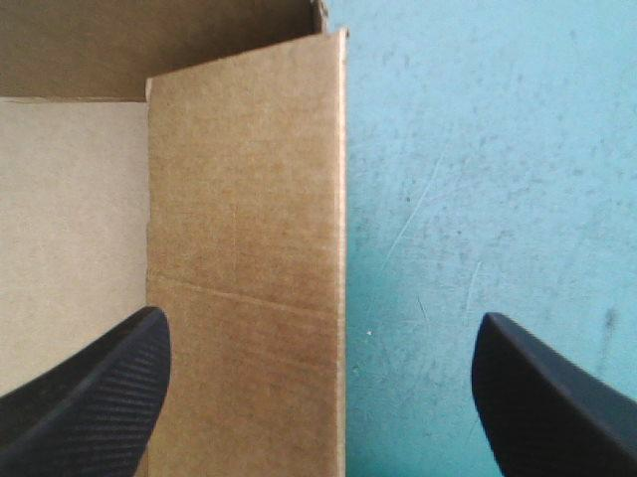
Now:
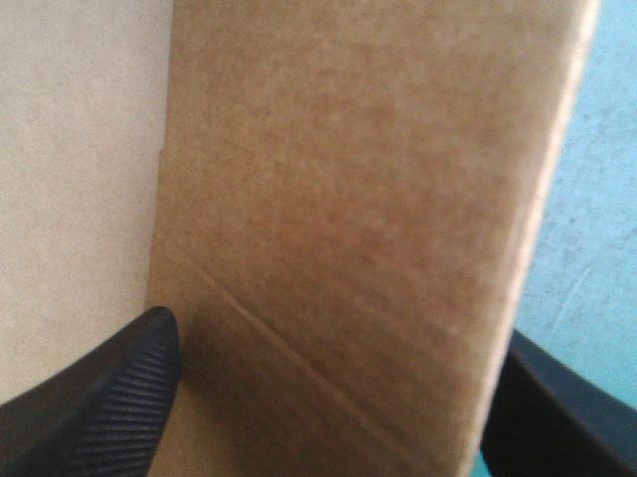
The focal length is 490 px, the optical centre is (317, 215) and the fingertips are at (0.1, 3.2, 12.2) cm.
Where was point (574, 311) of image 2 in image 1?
[478, 294]
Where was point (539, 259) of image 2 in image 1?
[445, 262]
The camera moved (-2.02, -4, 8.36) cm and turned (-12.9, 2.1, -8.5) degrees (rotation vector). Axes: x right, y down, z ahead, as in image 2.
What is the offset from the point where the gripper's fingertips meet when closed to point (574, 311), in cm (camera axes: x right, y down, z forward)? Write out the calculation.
Match in image 1: (478, 294)
Lens distortion: small
With the camera's turn undone = (478, 294) rotated by (12.9, -2.1, 8.5) degrees = (451, 204)
Parallax in x = 451 - 574 = -123 px
Pixels from centre = 451 - 317 = 134 px
Depth = (focal length * move right - pixels from centre * move ahead) / parallax = (490 * (-2.02) - 134 * 8.36) / (-123) = (-989.8 - 1120.24) / (-123) = -2110.04 / (-123) = 17.2 cm
Right of the camera = (x - centre x) * depth / focal length = (574 - 317) * 17.2 / 490 = 9.0 cm
Down from the camera = (y - centre y) * depth / focal length = (311 - 215) * 17.2 / 490 = 3.4 cm
Offset = (right, down, depth) - fingertips = (9.0, 3.4, 17.2) - (0.1, 3.2, 12.2) = (8.9, 0.2, 5.0) cm
Would closing now pinch that exact spot? no
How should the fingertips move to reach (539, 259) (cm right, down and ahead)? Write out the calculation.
Match in image 1: (445, 262)
Lens distortion: small
With the camera's turn undone = (445, 262) rotated by (12.9, -2.1, 8.5) degrees = (426, 169)
Parallax in x = 426 - 539 = -113 px
Pixels from centre = 426 - 317 = 109 px
Depth = (focal length * move right - pixels from centre * move ahead) / parallax = (490 * (-2.02) - 109 * 8.36) / (-113) = (-989.8 - 911.24) / (-113) = -1901.04 / (-113) = 16.8 cm
Right of the camera = (x - centre x) * depth / focal length = (539 - 317) * 16.8 / 490 = 7.6 cm
Down from the camera = (y - centre y) * depth / focal length = (259 - 215) * 16.8 / 490 = 1.5 cm
Offset = (right, down, depth) - fingertips = (7.6, 1.5, 16.8) - (0.1, 3.2, 12.2) = (7.5, -1.7, 4.6) cm
Would closing now pinch that exact spot? no
